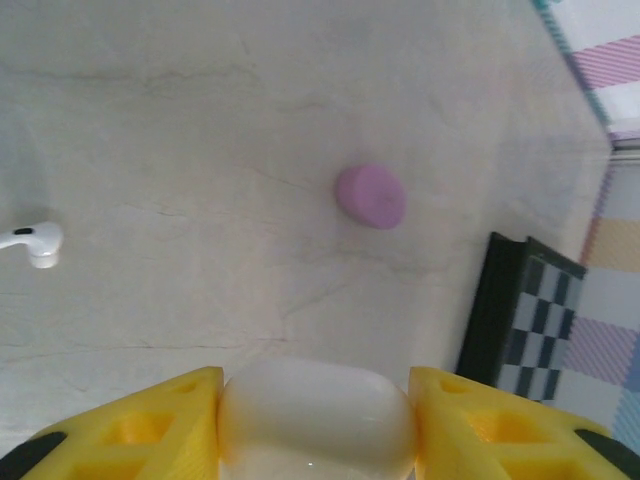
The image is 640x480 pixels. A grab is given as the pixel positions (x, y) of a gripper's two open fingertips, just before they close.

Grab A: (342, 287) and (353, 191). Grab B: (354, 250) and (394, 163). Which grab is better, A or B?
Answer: B

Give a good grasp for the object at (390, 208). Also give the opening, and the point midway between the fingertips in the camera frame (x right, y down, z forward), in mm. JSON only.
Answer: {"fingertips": [[347, 232], [380, 163]], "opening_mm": 64, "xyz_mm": [40, -35, 313]}

